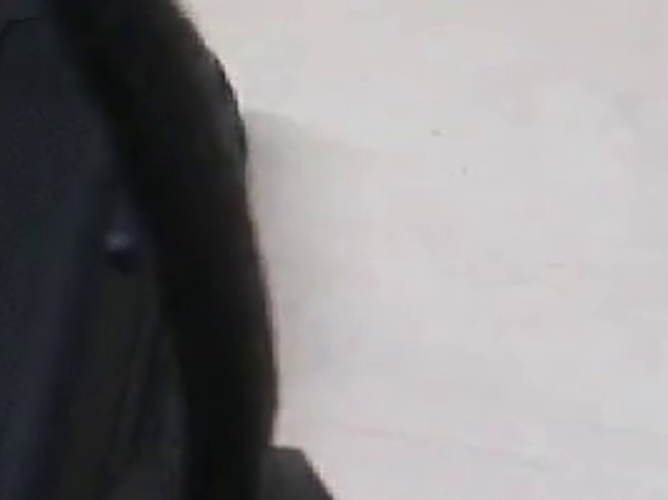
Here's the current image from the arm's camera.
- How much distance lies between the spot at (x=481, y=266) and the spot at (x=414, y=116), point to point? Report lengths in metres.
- roughly 0.040m
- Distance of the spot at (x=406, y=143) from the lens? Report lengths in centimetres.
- roughly 26.7cm
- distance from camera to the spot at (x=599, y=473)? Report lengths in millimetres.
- roughly 226mm
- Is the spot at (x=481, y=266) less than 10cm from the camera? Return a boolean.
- false
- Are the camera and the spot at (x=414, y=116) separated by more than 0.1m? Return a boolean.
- true
